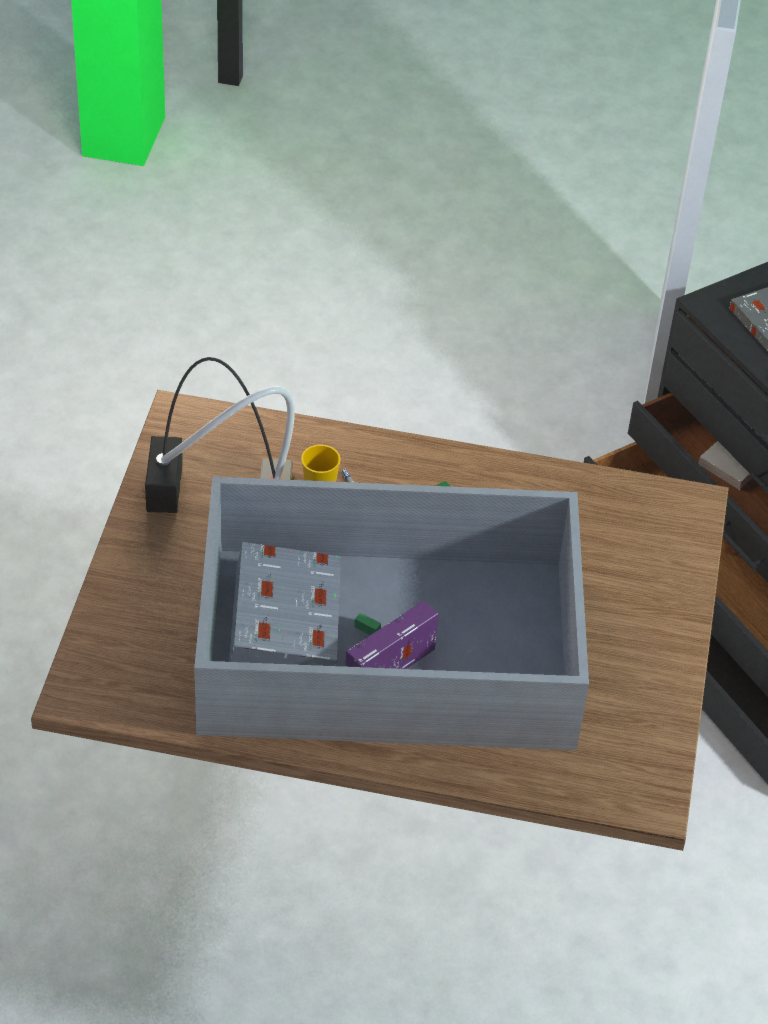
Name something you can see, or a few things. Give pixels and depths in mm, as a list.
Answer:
- cup (320, 463): 3791 mm

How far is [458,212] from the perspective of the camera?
547.4 centimetres

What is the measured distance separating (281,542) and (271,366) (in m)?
1.438

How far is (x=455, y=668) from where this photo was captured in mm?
3554

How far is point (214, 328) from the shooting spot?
16.880 feet

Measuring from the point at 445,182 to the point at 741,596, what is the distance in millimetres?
1575

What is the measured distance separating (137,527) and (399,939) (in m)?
0.940

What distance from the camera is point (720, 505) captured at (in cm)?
383.2

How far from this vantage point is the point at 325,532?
3.665 m

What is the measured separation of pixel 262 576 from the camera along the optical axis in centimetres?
356.5

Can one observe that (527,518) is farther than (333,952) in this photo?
No

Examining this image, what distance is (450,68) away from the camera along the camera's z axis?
588.0 centimetres

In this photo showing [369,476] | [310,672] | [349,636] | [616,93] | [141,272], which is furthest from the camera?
[616,93]

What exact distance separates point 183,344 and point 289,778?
4.129 feet

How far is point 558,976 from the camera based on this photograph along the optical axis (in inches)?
157.92

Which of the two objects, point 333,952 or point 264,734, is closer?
point 264,734

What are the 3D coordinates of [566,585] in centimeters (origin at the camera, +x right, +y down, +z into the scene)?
(29.8, 12.0, 357.9)

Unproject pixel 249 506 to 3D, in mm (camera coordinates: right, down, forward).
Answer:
(-222, -9, 3621)
